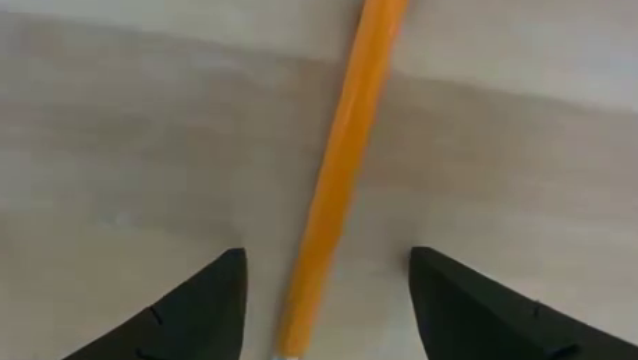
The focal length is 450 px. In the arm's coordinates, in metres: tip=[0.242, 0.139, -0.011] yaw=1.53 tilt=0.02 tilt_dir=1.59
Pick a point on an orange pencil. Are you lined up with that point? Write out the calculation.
Orange pencil: pixel (340, 170)
Going straight down, the gripper lands at: (341, 274)
Offset right in the image ≈ -0.001 m
Offset up in the image ≈ 0.027 m
Image right, in the arm's axes = (cos(yaw), sin(yaw)) = (cos(1.53), sin(1.53)) = (0.041, 0.999)
Image up, in the arm's axes = (-sin(yaw), cos(yaw)) = (-0.999, 0.041)
Move = offset right * image right + offset up * image up = -0.001 * (0.041, 0.999) + 0.027 * (-0.999, 0.041) = (-0.027, 0.000) m
New position = tip + move = (0.242, 0.139) + (-0.027, 0.000) = (0.215, 0.139) m
Length of the move = sqrt((-0.027)^2 + 0.000^2) = 0.027 m
Lined up (within 0.02 m)? 0.027 >= 0.02, so no
